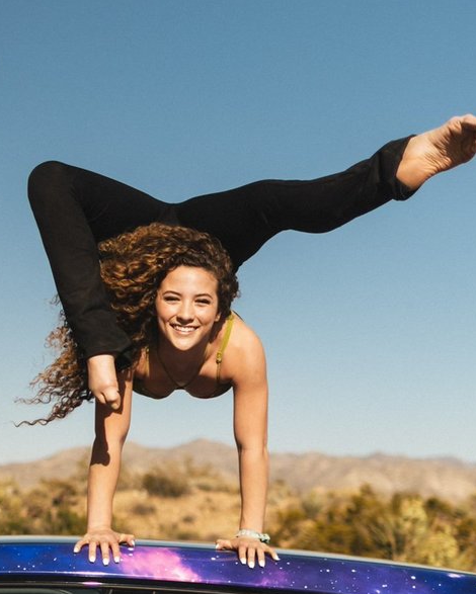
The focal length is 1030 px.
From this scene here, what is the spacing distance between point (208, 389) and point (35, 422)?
0.77 meters

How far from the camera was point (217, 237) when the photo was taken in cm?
416

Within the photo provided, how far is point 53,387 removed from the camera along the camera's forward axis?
13.8 feet

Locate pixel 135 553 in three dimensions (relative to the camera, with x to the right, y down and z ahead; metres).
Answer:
(-0.26, 0.65, 2.57)

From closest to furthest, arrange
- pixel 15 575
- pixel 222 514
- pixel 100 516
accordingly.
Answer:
1. pixel 15 575
2. pixel 100 516
3. pixel 222 514

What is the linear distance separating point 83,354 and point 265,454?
80 cm

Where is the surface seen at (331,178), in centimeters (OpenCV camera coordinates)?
(34, -44, 386)

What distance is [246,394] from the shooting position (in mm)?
3899

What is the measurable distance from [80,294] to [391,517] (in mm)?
14533

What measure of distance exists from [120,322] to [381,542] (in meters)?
13.9

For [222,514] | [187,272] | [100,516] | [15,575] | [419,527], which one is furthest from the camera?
[222,514]

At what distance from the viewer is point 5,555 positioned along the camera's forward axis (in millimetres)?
2530

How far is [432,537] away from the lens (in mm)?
16623

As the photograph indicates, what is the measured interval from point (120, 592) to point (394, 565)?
2.34 feet

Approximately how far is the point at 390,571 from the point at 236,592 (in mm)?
410

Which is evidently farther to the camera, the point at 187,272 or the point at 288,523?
the point at 288,523

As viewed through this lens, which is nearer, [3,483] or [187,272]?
[187,272]

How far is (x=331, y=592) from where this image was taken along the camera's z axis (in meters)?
2.46

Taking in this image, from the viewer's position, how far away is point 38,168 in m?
3.85

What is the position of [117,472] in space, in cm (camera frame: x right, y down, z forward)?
(-42, 61, 354)

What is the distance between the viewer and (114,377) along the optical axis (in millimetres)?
3505

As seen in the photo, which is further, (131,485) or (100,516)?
(131,485)

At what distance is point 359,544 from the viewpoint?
17.0 meters
